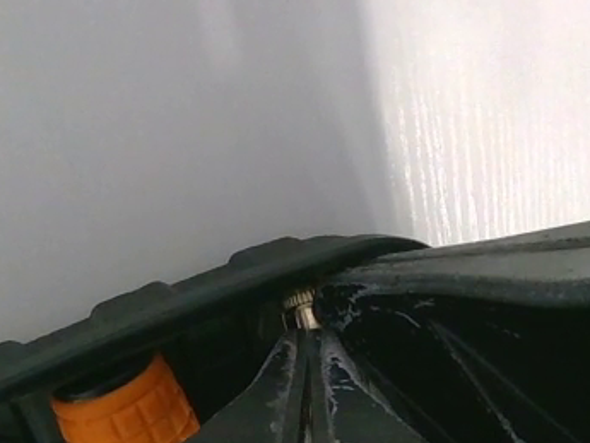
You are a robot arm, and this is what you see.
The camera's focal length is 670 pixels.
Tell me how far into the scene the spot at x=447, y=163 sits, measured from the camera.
About 17.5 cm
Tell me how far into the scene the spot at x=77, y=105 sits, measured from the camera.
About 13.2 cm
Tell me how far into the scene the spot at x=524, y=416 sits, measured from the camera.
About 9.9 cm
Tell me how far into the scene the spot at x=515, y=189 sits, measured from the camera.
About 18.8 cm
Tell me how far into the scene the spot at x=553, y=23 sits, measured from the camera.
About 18.2 cm
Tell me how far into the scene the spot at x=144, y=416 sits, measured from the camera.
About 12.4 cm
